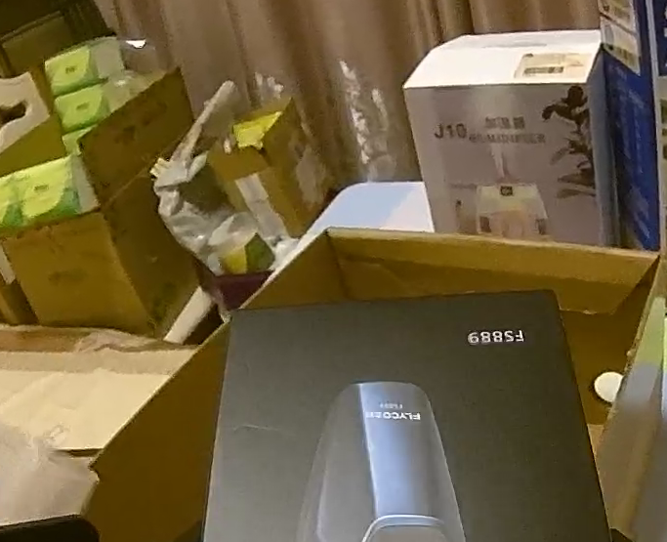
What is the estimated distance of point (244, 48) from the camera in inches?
68.47

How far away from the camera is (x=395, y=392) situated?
0.135 metres

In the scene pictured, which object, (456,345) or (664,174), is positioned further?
(664,174)

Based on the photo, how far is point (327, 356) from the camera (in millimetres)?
143

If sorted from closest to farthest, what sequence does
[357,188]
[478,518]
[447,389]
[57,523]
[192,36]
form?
1. [478,518]
2. [447,389]
3. [57,523]
4. [357,188]
5. [192,36]

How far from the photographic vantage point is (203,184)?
4.040ft

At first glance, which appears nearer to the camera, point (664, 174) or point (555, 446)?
point (555, 446)

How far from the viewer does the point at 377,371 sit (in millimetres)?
139

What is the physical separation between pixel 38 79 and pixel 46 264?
51.4 centimetres

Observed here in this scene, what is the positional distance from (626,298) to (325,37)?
4.650 feet

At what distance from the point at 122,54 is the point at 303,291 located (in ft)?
3.879

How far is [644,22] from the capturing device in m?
0.392

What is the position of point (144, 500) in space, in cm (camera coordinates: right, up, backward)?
(-9.6, -11.1, -34.0)

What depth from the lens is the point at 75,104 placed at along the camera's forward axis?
1.417 metres

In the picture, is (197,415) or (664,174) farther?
(664,174)

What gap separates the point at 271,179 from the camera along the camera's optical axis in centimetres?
117.5

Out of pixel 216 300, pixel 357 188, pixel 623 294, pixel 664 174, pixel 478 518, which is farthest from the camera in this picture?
pixel 216 300

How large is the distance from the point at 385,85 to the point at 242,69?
0.368 meters

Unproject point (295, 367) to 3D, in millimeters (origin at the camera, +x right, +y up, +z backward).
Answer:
(-8, -19, -142)

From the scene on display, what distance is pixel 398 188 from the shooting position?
0.787 meters

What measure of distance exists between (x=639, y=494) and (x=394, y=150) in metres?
1.460

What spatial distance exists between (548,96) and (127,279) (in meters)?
0.910

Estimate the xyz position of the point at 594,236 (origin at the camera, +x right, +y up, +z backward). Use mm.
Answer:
(187, 28, -504)
